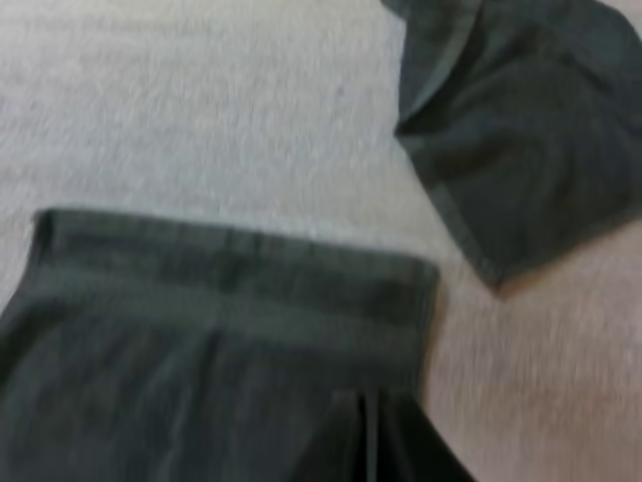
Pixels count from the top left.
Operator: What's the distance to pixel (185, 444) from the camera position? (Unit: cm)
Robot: Roughly 39.4 cm.
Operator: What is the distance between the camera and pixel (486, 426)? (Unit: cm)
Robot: About 36.7 cm from the camera.
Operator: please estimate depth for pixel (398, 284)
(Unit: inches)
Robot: Its depth is about 15.4 in.
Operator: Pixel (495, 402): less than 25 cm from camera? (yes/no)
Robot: no
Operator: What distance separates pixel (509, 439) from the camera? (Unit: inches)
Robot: Roughly 14.4 in from the viewpoint.
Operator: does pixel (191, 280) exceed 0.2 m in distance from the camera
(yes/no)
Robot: yes
